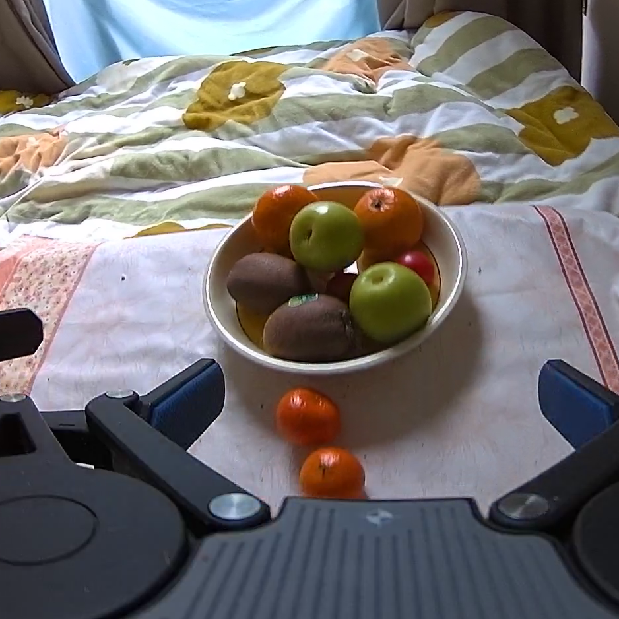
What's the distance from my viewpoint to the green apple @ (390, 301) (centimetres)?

31.2 cm

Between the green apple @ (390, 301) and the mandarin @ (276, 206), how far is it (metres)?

0.136 m

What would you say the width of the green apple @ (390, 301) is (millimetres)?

51 mm

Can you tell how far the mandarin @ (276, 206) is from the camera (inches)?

15.4 in

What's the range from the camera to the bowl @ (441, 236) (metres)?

0.393 m

